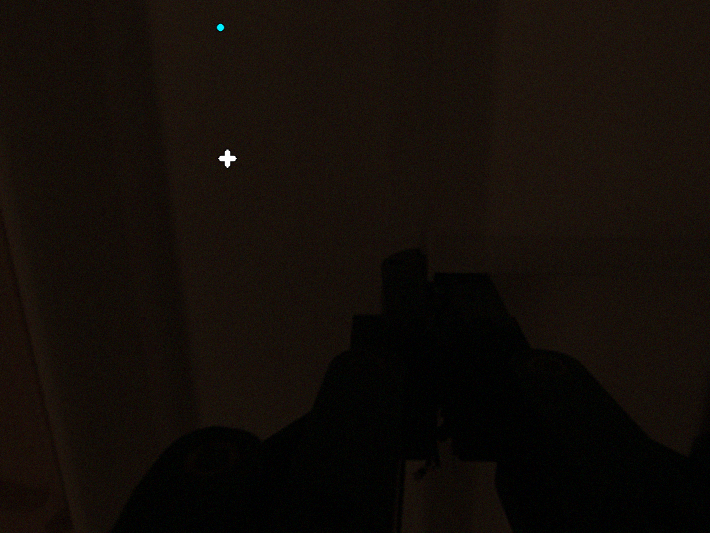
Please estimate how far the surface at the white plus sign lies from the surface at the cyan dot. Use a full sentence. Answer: The estimated distance from the surface at the cyan dot to the surface at the white plus sign is 40 millimeters.
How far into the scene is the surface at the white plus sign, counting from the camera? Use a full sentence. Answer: The distance from the camera to the surface at the white plus sign comes out to 165 millimeters.
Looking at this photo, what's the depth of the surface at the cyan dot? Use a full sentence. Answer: The surface at the cyan dot lies at roughly 145 millimeters from the camera.
